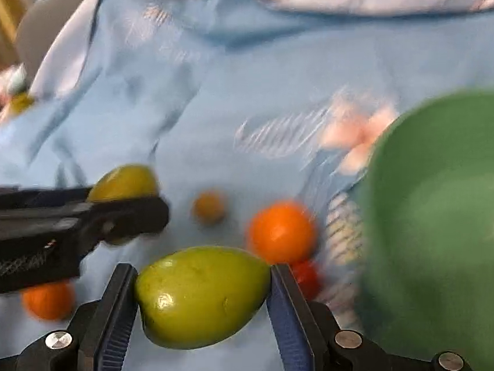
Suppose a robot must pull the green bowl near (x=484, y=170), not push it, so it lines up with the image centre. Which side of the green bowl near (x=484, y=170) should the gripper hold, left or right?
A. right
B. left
B
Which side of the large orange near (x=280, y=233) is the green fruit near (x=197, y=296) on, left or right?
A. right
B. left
B
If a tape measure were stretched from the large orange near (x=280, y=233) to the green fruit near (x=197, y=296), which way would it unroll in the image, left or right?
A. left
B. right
A
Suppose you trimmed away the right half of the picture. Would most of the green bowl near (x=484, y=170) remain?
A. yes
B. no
B
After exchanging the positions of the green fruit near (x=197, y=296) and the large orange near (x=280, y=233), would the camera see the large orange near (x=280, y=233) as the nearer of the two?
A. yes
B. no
A
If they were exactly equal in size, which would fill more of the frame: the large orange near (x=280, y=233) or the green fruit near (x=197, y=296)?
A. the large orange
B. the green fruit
B
